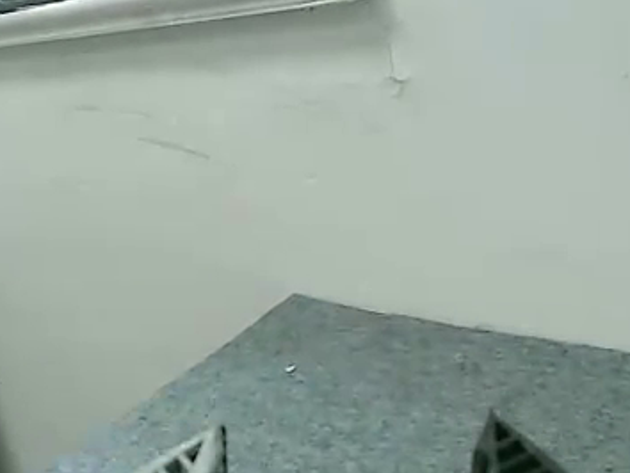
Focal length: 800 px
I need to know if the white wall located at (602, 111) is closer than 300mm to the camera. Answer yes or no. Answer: no
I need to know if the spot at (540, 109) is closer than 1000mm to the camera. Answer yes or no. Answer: yes
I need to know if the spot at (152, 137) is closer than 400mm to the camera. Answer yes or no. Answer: no
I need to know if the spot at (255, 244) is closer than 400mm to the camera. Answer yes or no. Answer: no
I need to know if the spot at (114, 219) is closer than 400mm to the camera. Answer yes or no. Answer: no
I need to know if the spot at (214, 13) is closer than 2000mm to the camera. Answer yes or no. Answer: yes
